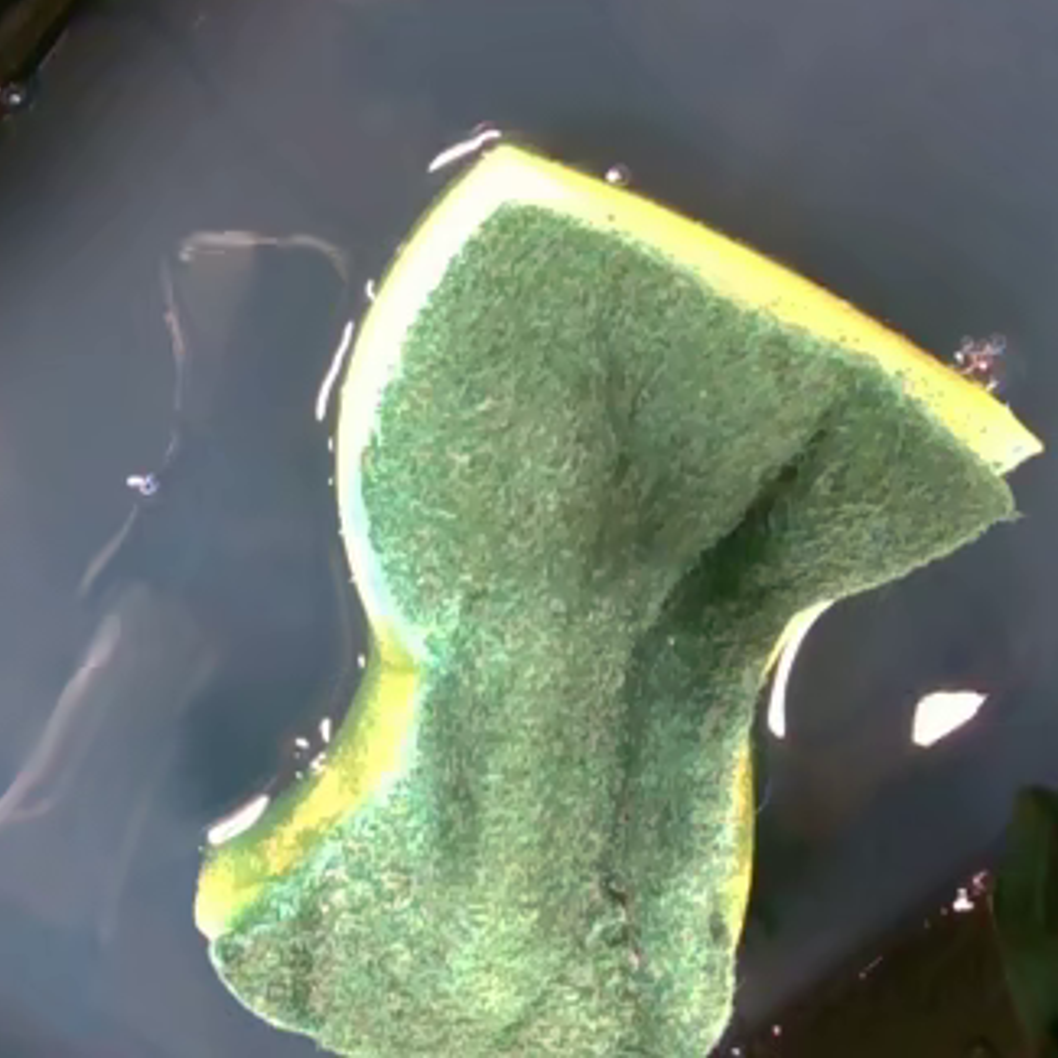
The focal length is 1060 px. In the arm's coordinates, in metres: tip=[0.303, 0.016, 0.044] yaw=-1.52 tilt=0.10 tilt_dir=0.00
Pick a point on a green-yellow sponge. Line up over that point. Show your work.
Green-yellow sponge: pixel (620, 603)
Where the gripper would land: (475, 707)
Offset right in the picture ≈ 0.016 m
Offset up in the picture ≈ 0.012 m
Picture right, in the arm's axes = (cos(yaw), sin(yaw)) = (cos(-1.52), sin(-1.52)) = (0.051, -0.999)
Picture up, in the arm's axes = (-sin(yaw), cos(yaw)) = (0.999, 0.051)
Move = offset right · picture right + offset up · picture up = 0.016 · (0.051, -0.999) + 0.012 · (0.999, 0.051) = (0.013, -0.015) m
Goal = tip + move = (0.303, 0.016) + (0.013, -0.015) = (0.316, 0.001) m
Distance to move = √(0.013² + (-0.015)²) = 0.01985 m
Lined up before moving (within 0.02 m)? 0.01985 < 0.02, so yes
